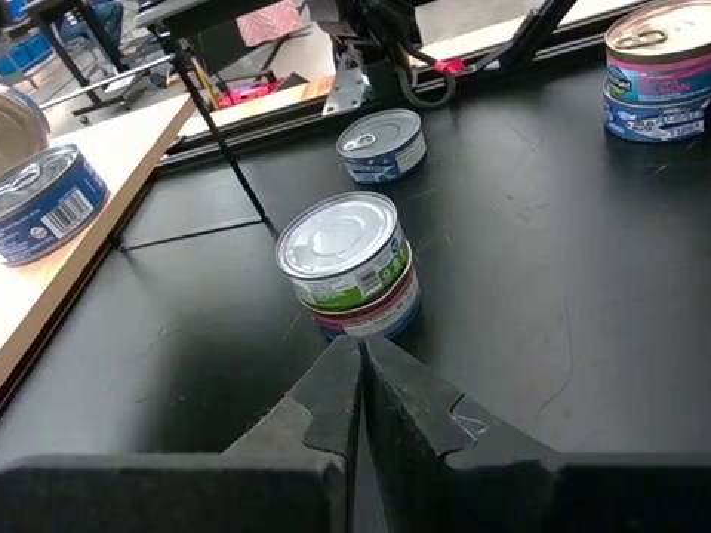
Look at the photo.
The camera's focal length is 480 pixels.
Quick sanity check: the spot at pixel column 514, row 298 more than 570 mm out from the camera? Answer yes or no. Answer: no
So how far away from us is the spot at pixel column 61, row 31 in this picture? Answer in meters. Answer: 3.97 m
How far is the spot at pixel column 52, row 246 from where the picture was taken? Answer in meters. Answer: 0.27 m
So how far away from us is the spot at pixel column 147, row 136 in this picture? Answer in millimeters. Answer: 364 mm
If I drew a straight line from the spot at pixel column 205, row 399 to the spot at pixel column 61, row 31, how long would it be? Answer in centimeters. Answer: 488 cm
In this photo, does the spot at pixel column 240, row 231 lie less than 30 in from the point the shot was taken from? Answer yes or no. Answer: yes
